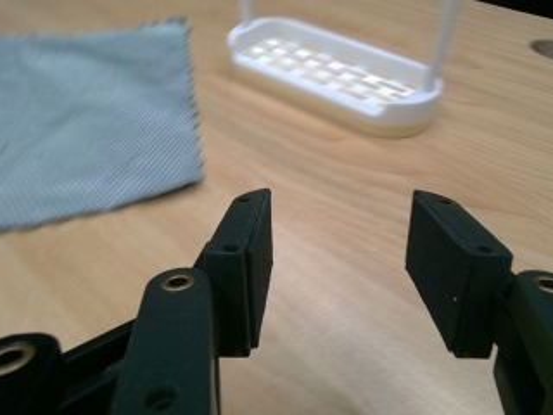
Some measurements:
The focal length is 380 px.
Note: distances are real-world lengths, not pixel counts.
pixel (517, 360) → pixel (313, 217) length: 13.1 centimetres.
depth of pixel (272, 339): 14.7 centimetres.
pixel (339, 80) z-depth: 26.7 centimetres.
